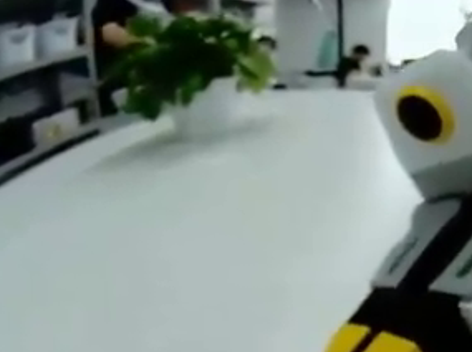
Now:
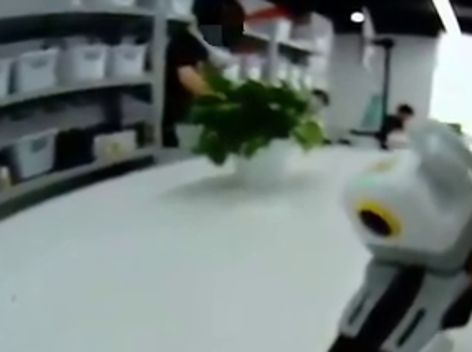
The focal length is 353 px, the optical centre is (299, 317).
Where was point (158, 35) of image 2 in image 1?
[88, 4]
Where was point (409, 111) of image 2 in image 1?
[366, 51]
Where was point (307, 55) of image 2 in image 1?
[251, 6]
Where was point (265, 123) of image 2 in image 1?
[202, 59]
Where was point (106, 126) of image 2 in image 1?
[46, 109]
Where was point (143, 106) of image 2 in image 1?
[82, 81]
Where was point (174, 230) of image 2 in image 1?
[97, 206]
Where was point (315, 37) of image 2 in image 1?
out of view
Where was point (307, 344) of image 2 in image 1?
out of view
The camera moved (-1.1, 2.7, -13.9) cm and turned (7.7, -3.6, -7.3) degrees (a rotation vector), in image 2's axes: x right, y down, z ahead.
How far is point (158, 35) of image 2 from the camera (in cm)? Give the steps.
Match in image 1: (88, 4)
Lens distortion: too large to triangulate
Depth ≈ 166.0 cm
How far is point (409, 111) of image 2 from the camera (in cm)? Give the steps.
Match in image 1: (366, 51)
Lens distortion: too large to triangulate
Depth ≈ 378.3 cm
